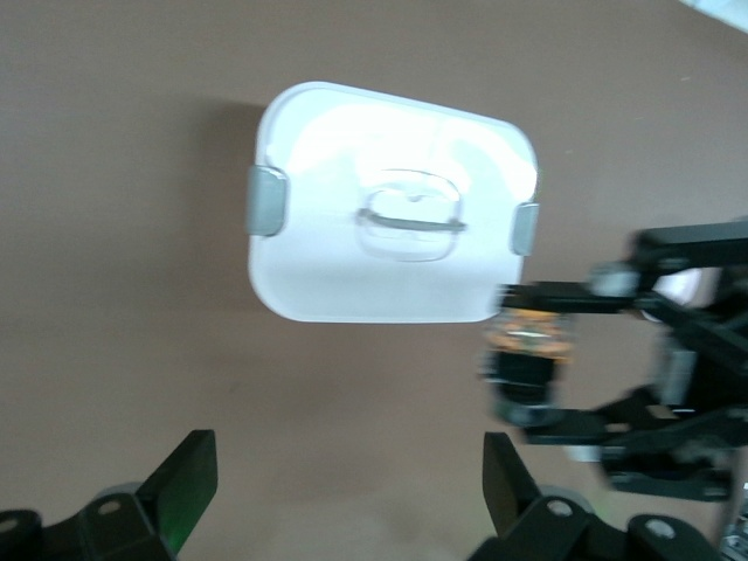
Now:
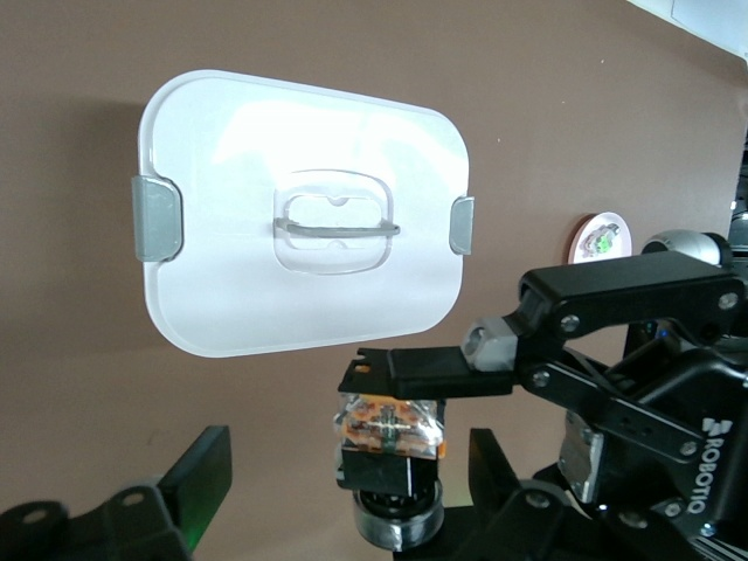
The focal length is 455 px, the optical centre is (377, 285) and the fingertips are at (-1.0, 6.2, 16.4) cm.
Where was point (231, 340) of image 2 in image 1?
[316, 308]
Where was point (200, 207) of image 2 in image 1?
[302, 194]
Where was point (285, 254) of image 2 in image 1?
[364, 240]
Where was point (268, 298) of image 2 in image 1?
[347, 276]
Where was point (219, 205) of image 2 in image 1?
[316, 193]
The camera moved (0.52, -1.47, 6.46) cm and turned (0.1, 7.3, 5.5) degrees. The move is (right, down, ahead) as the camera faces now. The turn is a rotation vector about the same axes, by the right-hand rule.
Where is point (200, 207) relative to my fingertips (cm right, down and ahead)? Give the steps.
Match in image 1: (302, 194)
Lens distortion: small
With the camera's turn undone = (302, 194) rotated by (-0.1, -7.3, -5.5) degrees = (232, 203)
Parallax in x = 232 - 200 = 32 px
Pixels from centre = 232 - 377 = -145 px
Depth = (focal length × move right - pixels from centre × move ahead) / parallax = (455 × 0.52 - (-145) × 6.46) / 32 = (236.6 - (-936.7)) / 32 = 1173.3 / 32 = 36.7 cm
Right of the camera ≈ -14.4 cm
Down from the camera ≈ -6.3 cm
From the fingertips = (right, down, depth) - fingertips = (-14.4, -6.3, 36.7) - (-1.0, 6.2, 16.4) = (-13.4, -12.5, 20.3) cm
Would closing now pinch that exact spot? no
